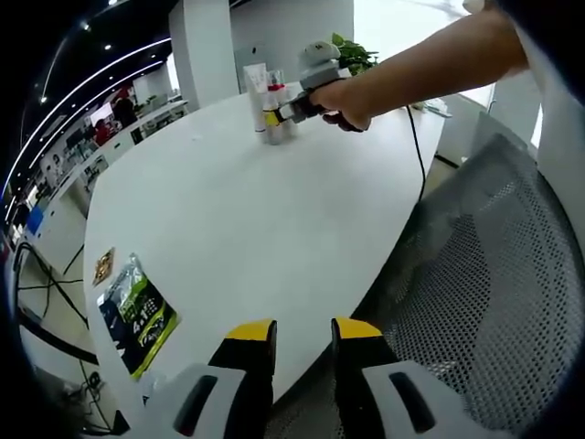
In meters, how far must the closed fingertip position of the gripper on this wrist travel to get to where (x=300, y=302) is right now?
0.056

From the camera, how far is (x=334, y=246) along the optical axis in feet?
0.711

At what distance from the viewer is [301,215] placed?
9.82 inches

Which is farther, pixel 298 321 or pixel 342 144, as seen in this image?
pixel 342 144

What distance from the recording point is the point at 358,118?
0.219m

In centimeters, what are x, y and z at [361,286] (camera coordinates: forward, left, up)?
(18.4, -6.0, -5.5)

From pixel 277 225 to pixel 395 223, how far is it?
0.154 meters

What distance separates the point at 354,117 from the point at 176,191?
330 millimetres

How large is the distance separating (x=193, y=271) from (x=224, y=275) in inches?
1.74

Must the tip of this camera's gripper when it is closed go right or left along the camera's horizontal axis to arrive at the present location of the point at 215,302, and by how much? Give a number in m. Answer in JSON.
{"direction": "left", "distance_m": 0.088}

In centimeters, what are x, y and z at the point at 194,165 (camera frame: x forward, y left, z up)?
(36.4, 23.9, 14.7)

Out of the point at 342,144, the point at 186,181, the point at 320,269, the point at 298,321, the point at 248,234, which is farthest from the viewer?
the point at 342,144

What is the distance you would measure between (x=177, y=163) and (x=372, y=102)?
17.47 inches

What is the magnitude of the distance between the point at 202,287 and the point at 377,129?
532 millimetres

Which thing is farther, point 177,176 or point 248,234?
point 177,176

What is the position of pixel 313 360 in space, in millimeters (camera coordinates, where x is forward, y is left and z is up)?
(141, -10, -112)

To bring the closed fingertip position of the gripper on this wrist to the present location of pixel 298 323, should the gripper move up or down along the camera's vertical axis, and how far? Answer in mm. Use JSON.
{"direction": "down", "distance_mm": 33}

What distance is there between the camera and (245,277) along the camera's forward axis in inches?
7.71

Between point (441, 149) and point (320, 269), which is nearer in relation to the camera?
point (320, 269)

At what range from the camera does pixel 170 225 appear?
0.252m

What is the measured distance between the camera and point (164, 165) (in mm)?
397

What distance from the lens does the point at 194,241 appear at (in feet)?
0.752

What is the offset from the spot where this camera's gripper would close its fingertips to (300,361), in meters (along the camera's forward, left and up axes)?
(0.017, -0.001, -0.062)

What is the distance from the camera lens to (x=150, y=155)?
1.548ft

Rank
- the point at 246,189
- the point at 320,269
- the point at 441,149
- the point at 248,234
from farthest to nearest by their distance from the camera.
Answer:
the point at 441,149 > the point at 246,189 > the point at 248,234 > the point at 320,269

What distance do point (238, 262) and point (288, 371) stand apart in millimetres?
127

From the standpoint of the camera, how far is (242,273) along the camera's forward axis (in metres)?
0.199
